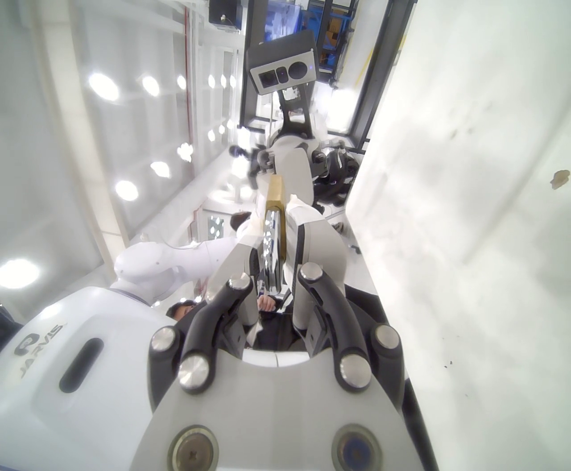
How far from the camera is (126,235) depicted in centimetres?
390.8

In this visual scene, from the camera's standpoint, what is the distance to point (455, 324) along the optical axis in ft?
0.652

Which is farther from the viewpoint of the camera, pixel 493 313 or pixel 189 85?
pixel 189 85

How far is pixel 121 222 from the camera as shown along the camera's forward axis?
12.483ft

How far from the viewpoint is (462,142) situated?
227 millimetres

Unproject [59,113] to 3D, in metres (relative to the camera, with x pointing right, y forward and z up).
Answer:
(-3.235, 2.869, 1.640)

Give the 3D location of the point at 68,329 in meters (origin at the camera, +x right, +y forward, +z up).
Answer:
(-0.286, 0.267, -0.140)

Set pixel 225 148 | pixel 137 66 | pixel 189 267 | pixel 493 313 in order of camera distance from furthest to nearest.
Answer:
pixel 225 148 > pixel 137 66 > pixel 189 267 > pixel 493 313

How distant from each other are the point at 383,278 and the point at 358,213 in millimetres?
201

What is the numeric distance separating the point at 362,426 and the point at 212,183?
6.077 metres

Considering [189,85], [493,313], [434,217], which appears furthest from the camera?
[189,85]

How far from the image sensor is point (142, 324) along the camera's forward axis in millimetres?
321

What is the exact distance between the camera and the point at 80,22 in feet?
8.313

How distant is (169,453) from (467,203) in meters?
0.282

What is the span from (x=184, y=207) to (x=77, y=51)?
3.201m

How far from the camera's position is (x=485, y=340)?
165mm

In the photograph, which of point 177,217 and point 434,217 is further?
point 177,217

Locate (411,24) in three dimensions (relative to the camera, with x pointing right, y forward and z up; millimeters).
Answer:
(257, 385, 392)

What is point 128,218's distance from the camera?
408.8cm

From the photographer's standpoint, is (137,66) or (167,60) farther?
(167,60)

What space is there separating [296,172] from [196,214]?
582.1 centimetres

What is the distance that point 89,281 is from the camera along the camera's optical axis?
3840 mm

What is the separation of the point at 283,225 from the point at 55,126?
14.925 feet
